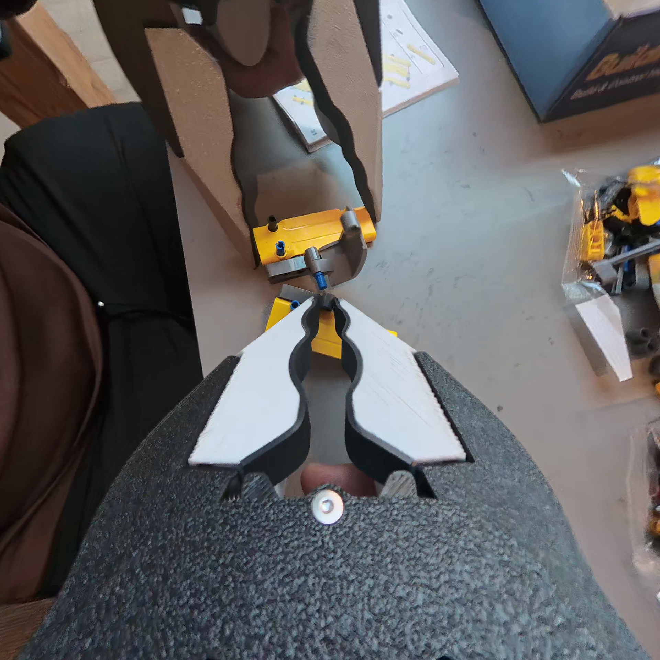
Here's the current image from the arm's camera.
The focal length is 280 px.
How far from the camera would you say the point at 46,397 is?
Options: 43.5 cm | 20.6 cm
20.6 cm

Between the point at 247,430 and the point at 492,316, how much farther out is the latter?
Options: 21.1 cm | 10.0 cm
10.0 cm

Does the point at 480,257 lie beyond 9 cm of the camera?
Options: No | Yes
Yes

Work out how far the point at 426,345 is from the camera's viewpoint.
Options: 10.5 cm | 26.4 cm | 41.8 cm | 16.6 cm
16.6 cm

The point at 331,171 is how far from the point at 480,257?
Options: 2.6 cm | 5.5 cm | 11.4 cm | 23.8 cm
11.4 cm

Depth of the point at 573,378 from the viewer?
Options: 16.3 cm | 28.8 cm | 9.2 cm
16.3 cm

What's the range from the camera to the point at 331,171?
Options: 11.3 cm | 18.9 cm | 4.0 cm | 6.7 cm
18.9 cm

